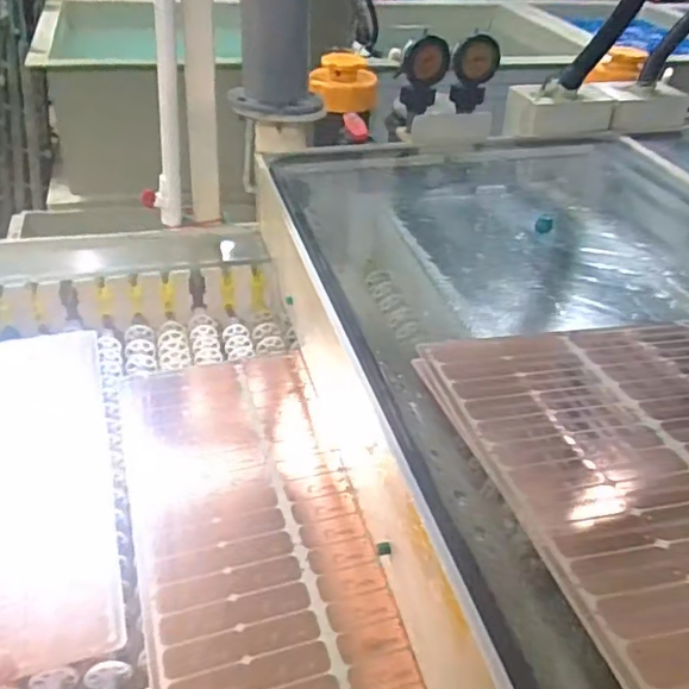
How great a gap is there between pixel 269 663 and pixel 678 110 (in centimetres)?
110.4

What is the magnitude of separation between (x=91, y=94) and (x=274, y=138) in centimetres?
115.1

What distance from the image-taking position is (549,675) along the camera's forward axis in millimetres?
542

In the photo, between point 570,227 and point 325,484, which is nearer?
point 325,484

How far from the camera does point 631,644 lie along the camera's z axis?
0.373 metres

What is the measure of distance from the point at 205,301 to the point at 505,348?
19.88 inches

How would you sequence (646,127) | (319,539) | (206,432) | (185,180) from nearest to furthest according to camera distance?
(319,539) → (206,432) → (185,180) → (646,127)

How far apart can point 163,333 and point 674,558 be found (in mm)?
713

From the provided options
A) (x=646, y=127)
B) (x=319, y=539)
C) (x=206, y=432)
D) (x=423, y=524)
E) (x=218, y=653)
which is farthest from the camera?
(x=646, y=127)

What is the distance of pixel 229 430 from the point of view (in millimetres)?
801

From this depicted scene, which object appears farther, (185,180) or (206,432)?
(185,180)

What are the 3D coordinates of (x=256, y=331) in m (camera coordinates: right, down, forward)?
(-0.128, -0.019, 0.978)

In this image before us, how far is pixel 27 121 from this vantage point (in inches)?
80.23

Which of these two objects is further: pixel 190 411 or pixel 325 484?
pixel 190 411

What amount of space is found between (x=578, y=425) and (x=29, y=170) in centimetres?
204.2

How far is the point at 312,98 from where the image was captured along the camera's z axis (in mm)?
1080

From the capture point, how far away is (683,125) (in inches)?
46.08

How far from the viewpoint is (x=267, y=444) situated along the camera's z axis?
0.781 metres

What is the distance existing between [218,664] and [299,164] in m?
0.703

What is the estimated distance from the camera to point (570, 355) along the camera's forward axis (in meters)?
0.651

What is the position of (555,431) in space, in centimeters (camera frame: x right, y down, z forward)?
(17.7, 7.3, 56.3)

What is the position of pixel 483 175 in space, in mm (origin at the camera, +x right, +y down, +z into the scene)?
(217, -263, 1046)

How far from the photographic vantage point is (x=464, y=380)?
63.1 cm
